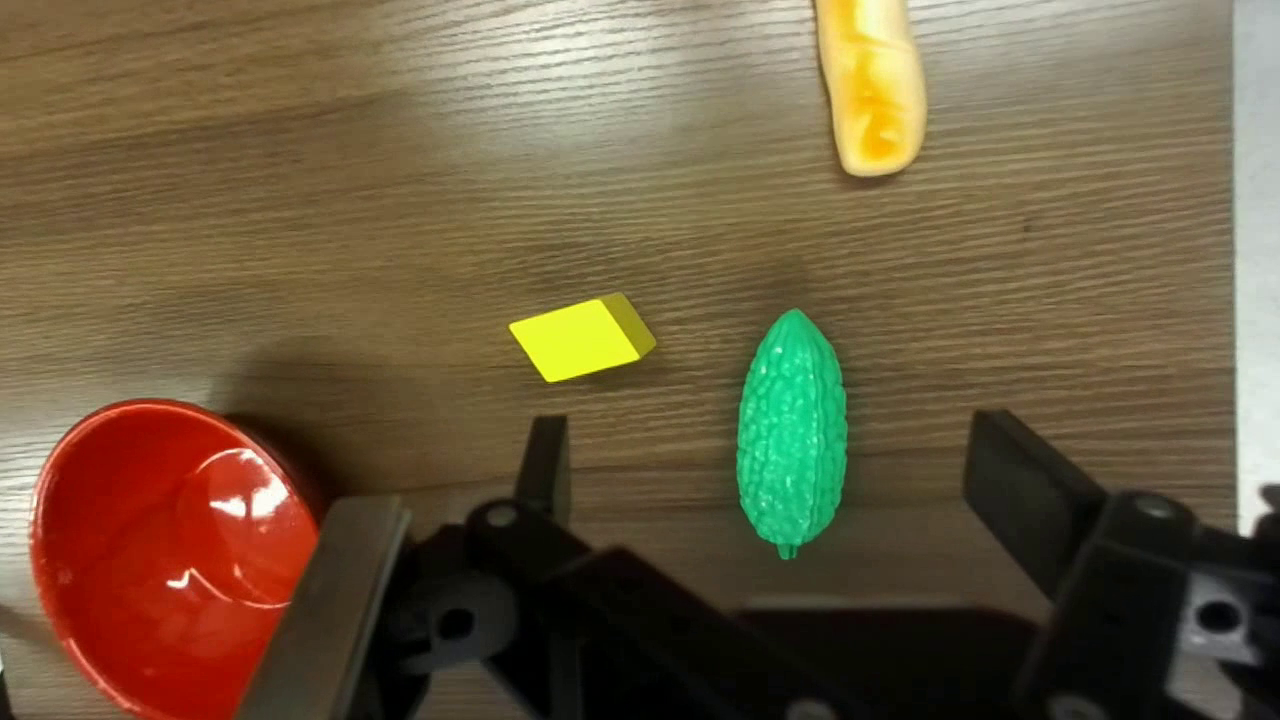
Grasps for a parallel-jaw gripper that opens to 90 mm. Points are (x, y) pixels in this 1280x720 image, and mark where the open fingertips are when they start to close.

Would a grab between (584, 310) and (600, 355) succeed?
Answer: No

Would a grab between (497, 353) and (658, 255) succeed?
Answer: Yes

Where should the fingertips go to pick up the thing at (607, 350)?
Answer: [[578, 277], [610, 387]]

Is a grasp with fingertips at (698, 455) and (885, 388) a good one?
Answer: Yes

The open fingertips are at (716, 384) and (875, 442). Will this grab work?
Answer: Yes

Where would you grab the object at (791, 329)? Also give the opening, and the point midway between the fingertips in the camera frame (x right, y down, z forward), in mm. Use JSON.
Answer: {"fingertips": [[715, 411], [871, 420]], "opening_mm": 63, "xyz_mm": [62, 22, 303]}

